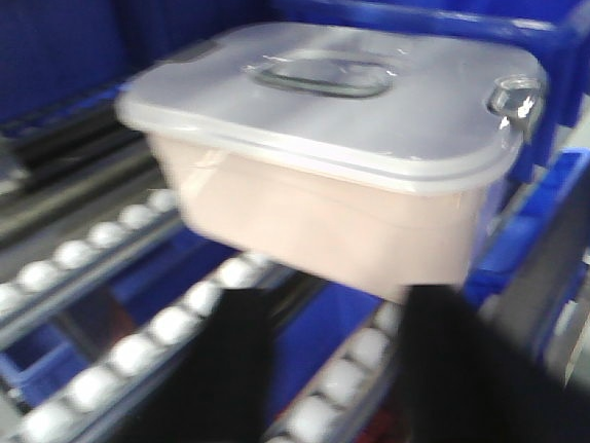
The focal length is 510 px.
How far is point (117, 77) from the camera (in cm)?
74.4
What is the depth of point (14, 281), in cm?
46.9
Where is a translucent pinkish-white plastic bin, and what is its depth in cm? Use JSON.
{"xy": [330, 165], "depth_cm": 32.2}
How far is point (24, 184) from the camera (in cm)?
54.3
